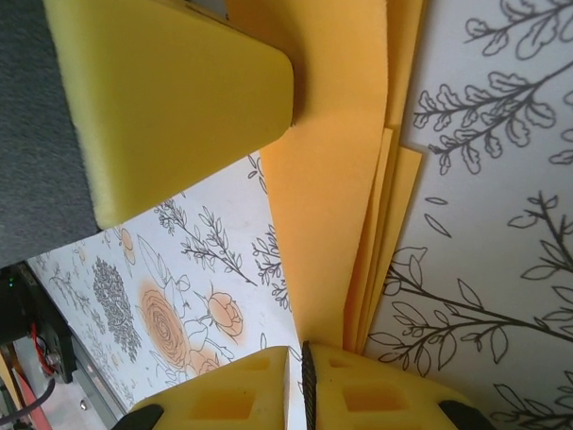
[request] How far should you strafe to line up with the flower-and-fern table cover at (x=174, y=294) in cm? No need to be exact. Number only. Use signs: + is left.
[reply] 5
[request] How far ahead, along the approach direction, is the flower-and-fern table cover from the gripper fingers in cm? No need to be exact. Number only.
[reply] 5
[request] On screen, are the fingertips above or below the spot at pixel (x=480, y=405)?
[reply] above
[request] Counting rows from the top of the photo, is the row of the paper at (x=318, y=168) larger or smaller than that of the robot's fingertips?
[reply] smaller
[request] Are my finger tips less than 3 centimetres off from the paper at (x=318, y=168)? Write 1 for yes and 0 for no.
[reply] 0
